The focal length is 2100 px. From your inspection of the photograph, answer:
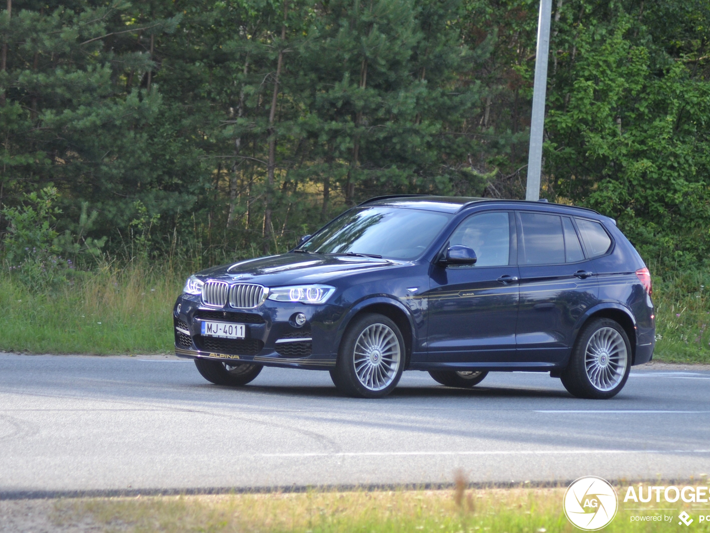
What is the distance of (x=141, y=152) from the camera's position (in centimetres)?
5102

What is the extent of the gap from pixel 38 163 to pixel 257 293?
103ft

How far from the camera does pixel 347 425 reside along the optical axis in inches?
615

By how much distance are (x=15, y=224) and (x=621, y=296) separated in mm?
13922

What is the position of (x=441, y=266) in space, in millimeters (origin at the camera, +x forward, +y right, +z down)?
(19528, 808, 0)

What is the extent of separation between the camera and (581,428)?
655 inches

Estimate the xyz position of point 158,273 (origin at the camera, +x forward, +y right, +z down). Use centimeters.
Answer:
(3648, -341, 13)

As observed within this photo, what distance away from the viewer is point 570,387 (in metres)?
21.7

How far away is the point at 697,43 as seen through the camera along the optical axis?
63.1 metres

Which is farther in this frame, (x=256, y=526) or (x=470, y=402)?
(x=470, y=402)

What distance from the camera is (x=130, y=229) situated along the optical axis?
160 ft

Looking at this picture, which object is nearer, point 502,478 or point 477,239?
point 502,478

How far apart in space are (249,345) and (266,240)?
112 feet

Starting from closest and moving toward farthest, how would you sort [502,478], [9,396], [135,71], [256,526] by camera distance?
1. [256,526]
2. [502,478]
3. [9,396]
4. [135,71]

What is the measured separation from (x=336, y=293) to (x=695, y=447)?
3.91m

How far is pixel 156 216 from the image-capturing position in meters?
45.4

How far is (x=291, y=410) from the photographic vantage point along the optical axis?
55.8 ft

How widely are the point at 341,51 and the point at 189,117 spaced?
26.9ft

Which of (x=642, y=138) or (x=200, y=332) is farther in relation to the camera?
(x=642, y=138)

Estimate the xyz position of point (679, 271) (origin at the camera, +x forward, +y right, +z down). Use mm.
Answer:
(56055, 8683, 126)

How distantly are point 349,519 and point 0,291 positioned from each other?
2169cm

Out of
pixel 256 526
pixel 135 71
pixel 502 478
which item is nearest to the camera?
pixel 256 526

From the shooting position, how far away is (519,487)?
11.8 m
